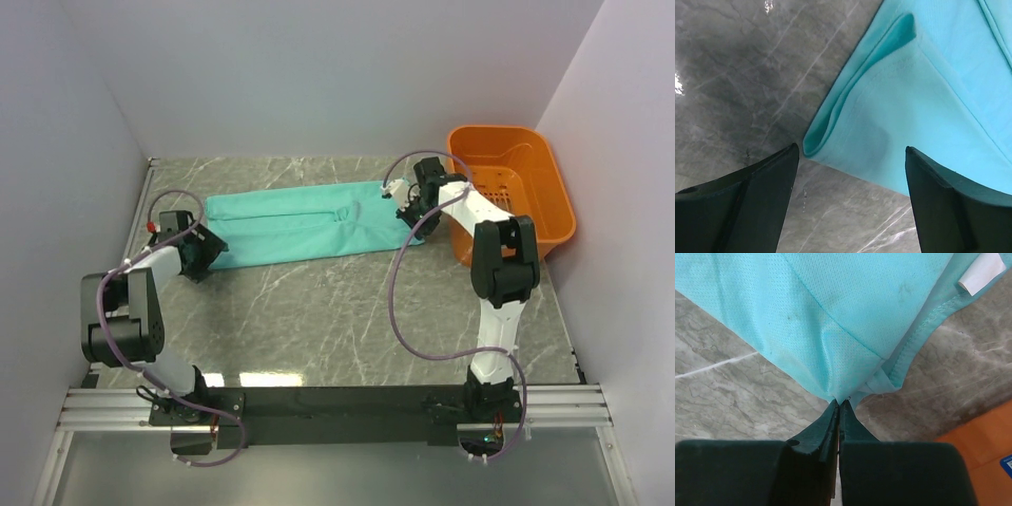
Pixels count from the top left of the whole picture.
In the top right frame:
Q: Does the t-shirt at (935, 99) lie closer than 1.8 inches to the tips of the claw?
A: no
